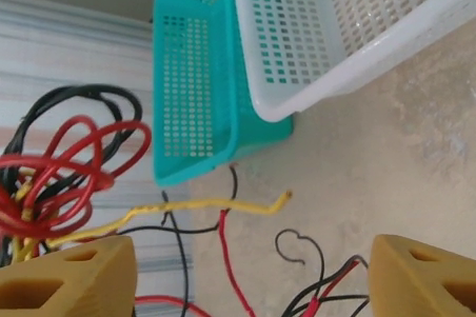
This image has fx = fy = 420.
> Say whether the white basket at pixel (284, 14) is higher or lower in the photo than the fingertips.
Higher.
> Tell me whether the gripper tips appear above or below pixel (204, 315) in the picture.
Above.
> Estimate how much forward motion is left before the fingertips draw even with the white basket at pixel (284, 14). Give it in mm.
398 millimetres.
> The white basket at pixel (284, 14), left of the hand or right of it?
Right.
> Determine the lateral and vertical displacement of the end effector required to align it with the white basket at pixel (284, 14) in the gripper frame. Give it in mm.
Right: 33 millimetres / down: 46 millimetres.
